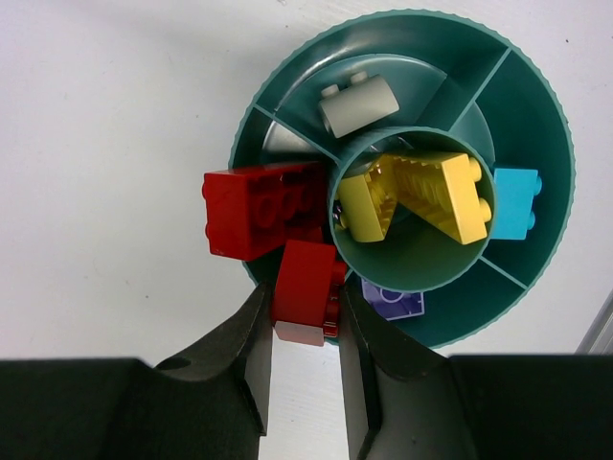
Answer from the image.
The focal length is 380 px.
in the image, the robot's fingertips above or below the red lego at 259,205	below
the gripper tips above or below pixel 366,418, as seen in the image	above
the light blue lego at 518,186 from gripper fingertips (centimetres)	10
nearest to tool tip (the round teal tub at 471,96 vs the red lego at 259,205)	red lego
